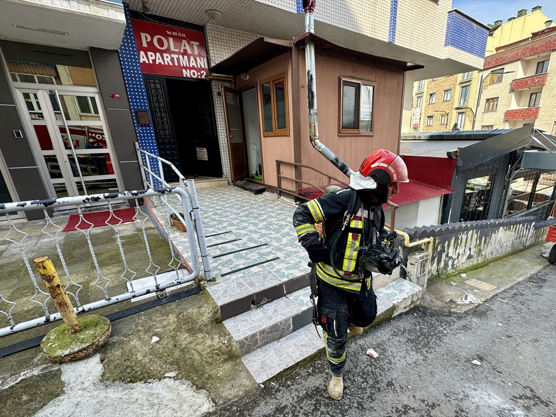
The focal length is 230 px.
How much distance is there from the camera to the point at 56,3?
3.71 metres

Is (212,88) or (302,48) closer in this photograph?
(302,48)

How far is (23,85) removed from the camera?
17.2ft

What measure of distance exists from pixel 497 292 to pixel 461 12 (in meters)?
11.4

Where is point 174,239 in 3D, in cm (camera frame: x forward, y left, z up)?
(414, 179, -53)

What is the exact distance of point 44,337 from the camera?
8.00 feet

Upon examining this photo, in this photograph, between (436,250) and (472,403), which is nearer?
(472,403)

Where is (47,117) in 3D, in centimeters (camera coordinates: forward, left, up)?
(557, 525, 208)

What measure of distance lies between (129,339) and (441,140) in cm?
1332

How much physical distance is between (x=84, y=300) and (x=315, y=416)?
9.92 feet

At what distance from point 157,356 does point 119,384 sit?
33 cm

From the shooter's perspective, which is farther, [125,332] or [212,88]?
[212,88]

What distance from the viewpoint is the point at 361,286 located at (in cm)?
214

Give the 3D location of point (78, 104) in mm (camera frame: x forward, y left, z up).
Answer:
(5781, 4738, 2478)

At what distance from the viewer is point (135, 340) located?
97.8 inches

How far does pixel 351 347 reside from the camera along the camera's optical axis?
9.48 feet

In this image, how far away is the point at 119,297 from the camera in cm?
270

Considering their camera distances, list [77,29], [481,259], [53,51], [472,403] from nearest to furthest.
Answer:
1. [472,403]
2. [77,29]
3. [53,51]
4. [481,259]

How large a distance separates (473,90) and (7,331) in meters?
35.8

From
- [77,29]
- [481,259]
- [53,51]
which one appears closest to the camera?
[77,29]

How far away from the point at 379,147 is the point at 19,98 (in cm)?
932

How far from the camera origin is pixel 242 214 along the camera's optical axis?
5.47 metres

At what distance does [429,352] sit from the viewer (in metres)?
2.91
